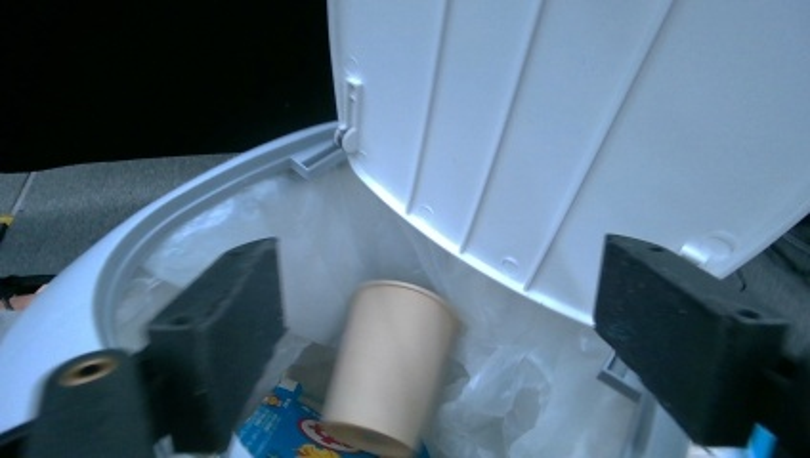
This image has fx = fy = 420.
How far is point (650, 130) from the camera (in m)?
0.12
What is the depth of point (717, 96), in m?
0.11
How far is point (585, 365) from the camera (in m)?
0.18
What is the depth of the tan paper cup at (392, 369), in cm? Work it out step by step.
Real span ≈ 5.9 cm
Opposite edges: (340, 353), (438, 383)
Apparent span = √((438 − 340)² + (383 − 353)²) = 102 px
Depth = focal length × real span / apparent span = 420 × 5.9 / 102 = 24.3 cm
